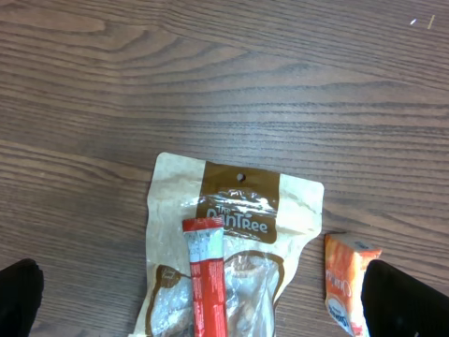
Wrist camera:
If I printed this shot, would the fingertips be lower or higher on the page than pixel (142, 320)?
higher
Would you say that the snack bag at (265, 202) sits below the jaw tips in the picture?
no
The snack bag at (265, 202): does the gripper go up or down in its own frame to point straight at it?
down
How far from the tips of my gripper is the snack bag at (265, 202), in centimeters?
17.9 cm
